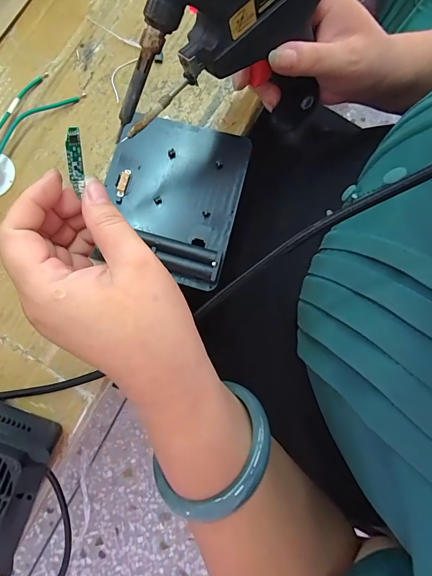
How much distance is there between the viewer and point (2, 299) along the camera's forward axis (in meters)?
0.257

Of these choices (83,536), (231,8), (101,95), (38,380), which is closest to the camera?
(231,8)

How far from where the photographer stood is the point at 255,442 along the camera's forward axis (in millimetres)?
205

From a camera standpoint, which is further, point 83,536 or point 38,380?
point 83,536

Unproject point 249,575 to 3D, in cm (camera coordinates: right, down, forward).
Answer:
(1.0, 13.4, 20.4)

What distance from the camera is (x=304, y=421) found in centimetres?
36.2

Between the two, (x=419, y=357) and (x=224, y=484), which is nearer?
(x=419, y=357)

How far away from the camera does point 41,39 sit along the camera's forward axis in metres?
0.279

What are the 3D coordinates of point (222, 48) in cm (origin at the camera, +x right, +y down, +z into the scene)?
(0.2, -14.0, 18.6)

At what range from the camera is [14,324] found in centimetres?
25.7

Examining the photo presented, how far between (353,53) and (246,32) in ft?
0.268

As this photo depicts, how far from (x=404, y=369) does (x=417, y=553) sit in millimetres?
60

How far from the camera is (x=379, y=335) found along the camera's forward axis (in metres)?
0.181

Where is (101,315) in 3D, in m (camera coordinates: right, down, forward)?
(-0.053, 0.010, 0.152)

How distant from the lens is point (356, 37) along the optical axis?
0.764 ft

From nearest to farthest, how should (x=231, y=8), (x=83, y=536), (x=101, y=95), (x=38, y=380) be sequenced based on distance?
(x=231, y=8)
(x=38, y=380)
(x=101, y=95)
(x=83, y=536)

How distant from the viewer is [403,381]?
0.168 m

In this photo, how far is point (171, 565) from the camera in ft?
3.205

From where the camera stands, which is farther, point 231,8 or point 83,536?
point 83,536

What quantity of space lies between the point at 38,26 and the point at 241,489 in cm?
40.6

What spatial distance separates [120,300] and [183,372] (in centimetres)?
4.4

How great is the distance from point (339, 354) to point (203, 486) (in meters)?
0.092

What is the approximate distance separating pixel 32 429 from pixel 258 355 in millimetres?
242
